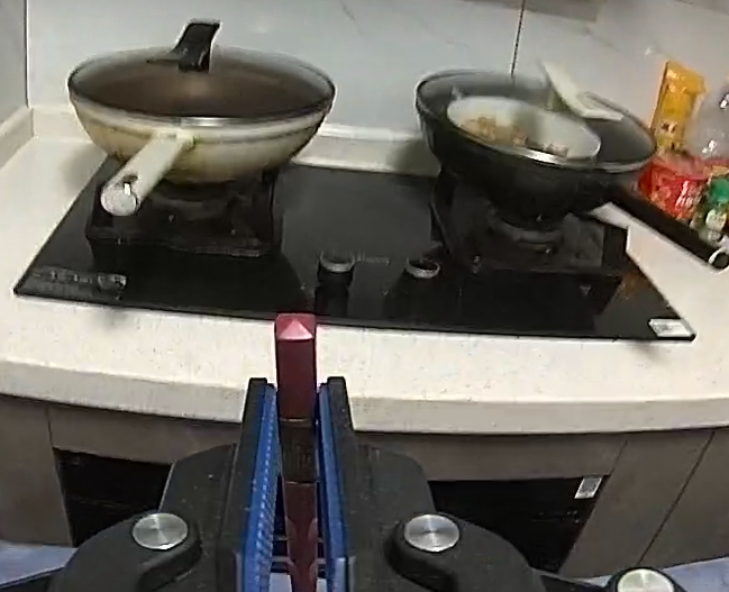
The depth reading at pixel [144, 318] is 660 mm.
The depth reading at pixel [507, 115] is 945 mm.
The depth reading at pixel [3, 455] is 647 mm.
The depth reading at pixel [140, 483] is 682 mm.
